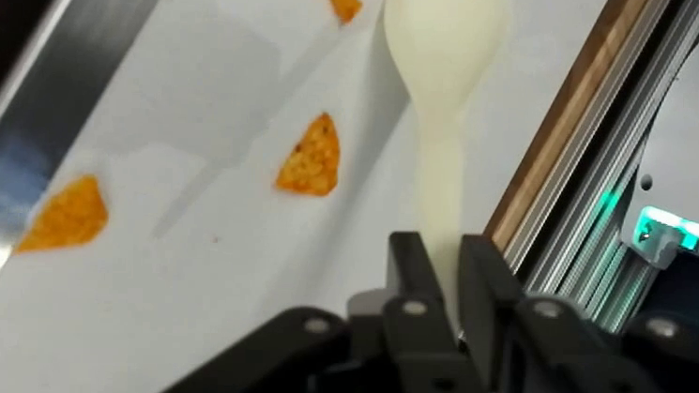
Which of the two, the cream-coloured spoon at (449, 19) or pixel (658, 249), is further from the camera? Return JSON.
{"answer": "pixel (658, 249)"}
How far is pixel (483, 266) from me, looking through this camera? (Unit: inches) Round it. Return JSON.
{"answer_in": 6}
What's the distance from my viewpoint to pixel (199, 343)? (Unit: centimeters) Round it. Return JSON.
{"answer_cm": 19}
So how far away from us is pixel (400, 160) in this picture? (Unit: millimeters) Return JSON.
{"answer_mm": 239}
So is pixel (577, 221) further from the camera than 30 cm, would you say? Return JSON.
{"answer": true}
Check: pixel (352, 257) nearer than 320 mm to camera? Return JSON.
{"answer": true}
